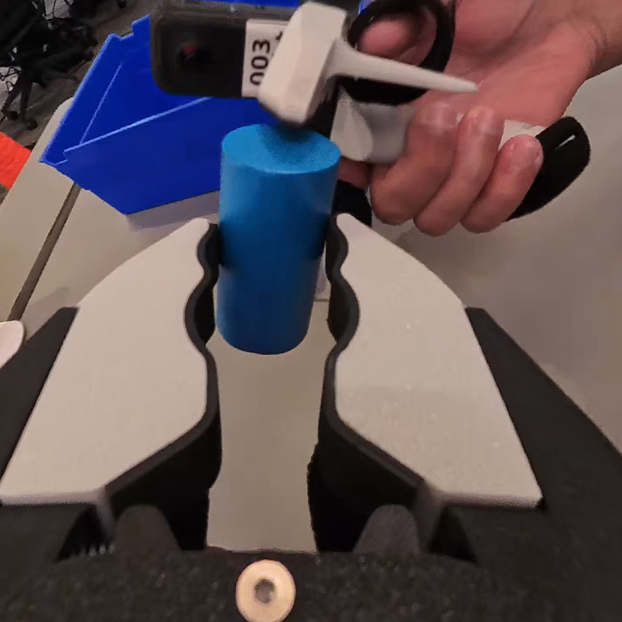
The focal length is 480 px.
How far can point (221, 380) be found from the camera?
343 mm

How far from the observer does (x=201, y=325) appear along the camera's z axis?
99mm

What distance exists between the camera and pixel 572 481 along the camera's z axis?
6.9 cm

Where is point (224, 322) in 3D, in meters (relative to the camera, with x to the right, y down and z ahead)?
(-0.026, 0.003, 0.141)

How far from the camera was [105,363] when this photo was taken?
80 millimetres

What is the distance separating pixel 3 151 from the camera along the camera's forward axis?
1.739 meters

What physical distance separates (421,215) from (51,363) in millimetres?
168

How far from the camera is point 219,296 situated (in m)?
0.138

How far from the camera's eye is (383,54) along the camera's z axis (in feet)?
0.521

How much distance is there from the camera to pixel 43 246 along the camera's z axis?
54.2cm

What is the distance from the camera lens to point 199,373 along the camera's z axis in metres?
0.079

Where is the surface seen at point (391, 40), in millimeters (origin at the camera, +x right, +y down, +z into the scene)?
(27, -92, 155)

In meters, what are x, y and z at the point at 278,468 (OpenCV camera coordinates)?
(-0.021, 0.091, 0.295)

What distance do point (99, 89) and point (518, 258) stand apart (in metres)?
0.455

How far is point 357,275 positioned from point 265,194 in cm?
2.9
